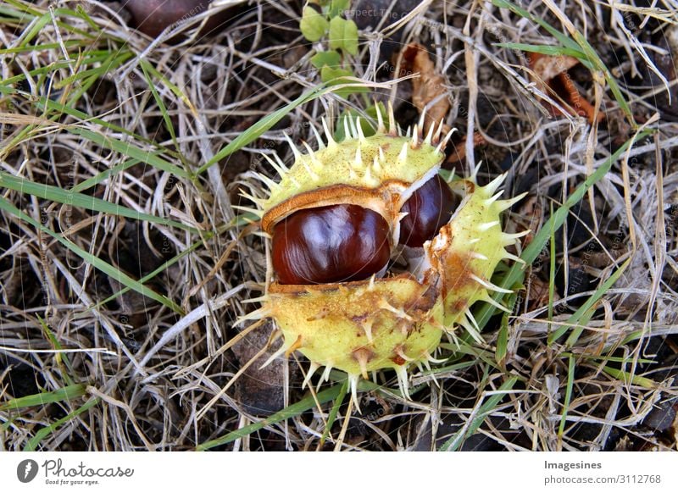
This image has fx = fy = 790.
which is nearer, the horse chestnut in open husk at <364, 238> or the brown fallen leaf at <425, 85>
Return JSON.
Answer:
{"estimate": "horse chestnut in open husk"}
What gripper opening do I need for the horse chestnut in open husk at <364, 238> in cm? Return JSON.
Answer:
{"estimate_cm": 6.5}
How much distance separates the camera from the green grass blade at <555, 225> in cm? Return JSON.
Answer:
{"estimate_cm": 21.0}
